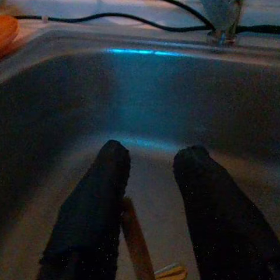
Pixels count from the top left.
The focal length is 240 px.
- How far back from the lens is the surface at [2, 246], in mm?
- 260 mm.
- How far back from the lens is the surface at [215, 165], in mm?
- 83 mm.
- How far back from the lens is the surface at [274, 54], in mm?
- 287 mm.
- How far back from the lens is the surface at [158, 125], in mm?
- 357 mm.
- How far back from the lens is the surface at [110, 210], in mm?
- 64 mm.
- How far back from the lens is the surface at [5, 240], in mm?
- 263 mm.
